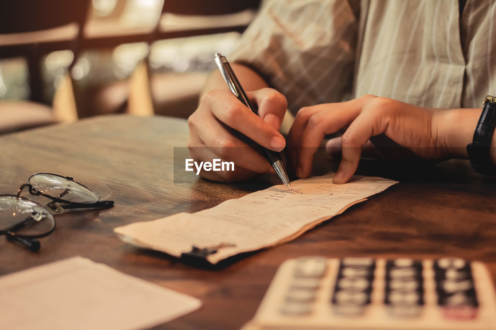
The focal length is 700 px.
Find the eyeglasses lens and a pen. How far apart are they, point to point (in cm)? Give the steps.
Eyeglasses lens: pixel (62, 188), depth ≈ 47.3 cm
Pen: pixel (245, 100), depth ≈ 53.2 cm
Offset in the image plane ≈ 14.0 cm
Depth offset = 53.2 − 47.3 = 5.9 cm
Straight-line distance = √(offset in the image plane² + depth offset²) = √(14.0² + 5.9²) = 15.2 cm
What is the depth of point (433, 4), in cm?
65.9
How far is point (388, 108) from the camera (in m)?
0.52
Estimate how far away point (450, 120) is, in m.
0.53
